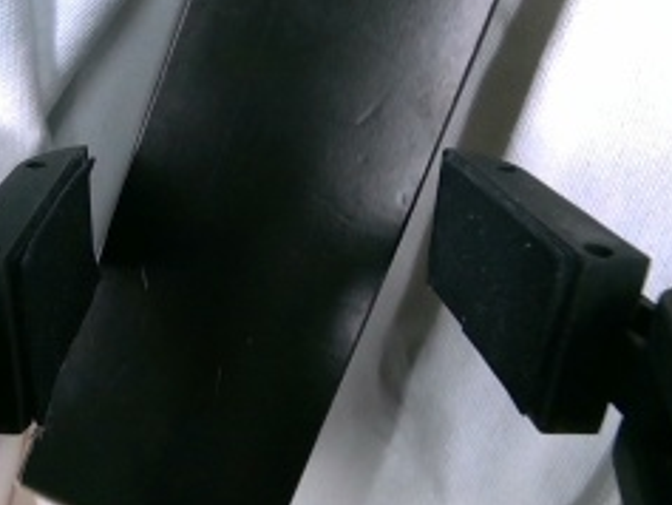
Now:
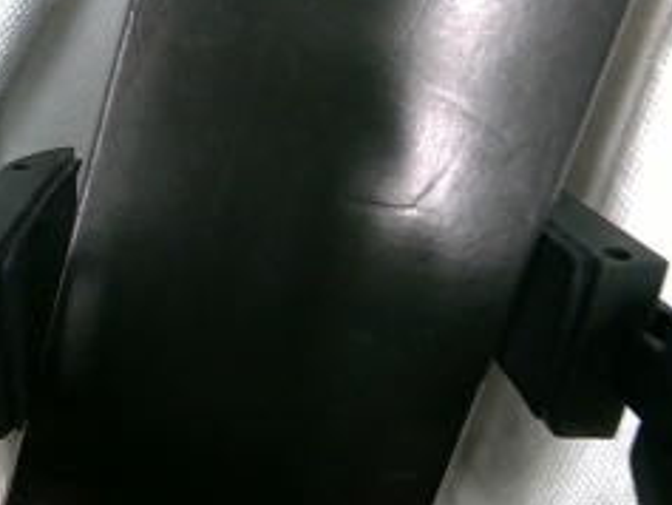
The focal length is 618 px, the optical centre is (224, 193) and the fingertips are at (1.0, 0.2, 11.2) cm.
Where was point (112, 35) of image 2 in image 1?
[167, 29]
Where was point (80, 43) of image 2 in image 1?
[142, 34]
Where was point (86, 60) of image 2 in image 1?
[144, 48]
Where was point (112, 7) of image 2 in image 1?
[170, 4]
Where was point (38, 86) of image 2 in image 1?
[109, 60]
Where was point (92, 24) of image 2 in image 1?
[153, 19]
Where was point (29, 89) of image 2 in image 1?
[100, 65]
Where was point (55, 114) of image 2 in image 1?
[117, 86]
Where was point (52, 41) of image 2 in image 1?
[123, 28]
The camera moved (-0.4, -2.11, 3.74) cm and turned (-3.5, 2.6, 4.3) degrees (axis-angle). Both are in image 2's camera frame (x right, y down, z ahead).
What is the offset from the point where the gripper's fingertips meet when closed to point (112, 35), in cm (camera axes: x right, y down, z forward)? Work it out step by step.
Same point in image 1: (167, 29)
Lens distortion: small
Without the rotation = (167, 29) rotated by (3.5, -2.6, -4.3) degrees = (123, -7)
Disparity in y = -7 - 35 = -42 px
Pixels from centre = -7 - 193 = -200 px
Depth = (focal length * move down - pixels from centre * move ahead) / disparity = (618 * (-2.11) - (-200) * 3.74) / (-42) = (-1303.98 - (-748)) / (-42) = -555.98 / (-42) = 13.2 cm
Right of the camera = (x - centre x) * depth / focal length = (112 - 224) * 13.2 / 618 = -2.4 cm
Down from the camera = (y - centre y) * depth / focal length = (35 - 193) * 13.2 / 618 = -3.4 cm
Offset = (right, down, depth) - fingertips = (-2.4, -3.4, 13.2) - (1.0, 0.2, 11.2) = (-3.4, -3.6, 2.0) cm
Between the fingers? no
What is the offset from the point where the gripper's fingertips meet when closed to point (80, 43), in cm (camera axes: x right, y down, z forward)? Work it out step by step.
Same point in image 1: (142, 34)
Lens distortion: small
Without the rotation = (142, 34) rotated by (3.5, -2.6, -4.3) degrees = (98, 0)
Disparity in y = 0 - 43 = -43 px
Pixels from centre = 0 - 193 = -193 px
Depth = (focal length * move down - pixels from centre * move ahead) / disparity = (618 * (-2.11) - (-193) * 3.74) / (-43) = (-1303.98 - (-721.82)) / (-43) = -582.16 / (-43) = 13.5 cm
Right of the camera = (x - centre x) * depth / focal length = (80 - 224) * 13.5 / 618 = -3.1 cm
Down from the camera = (y - centre y) * depth / focal length = (43 - 193) * 13.5 / 618 = -3.3 cm
Offset = (right, down, depth) - fingertips = (-3.1, -3.3, 13.5) - (1.0, 0.2, 11.2) = (-4.1, -3.5, 2.3) cm
Between the fingers? no
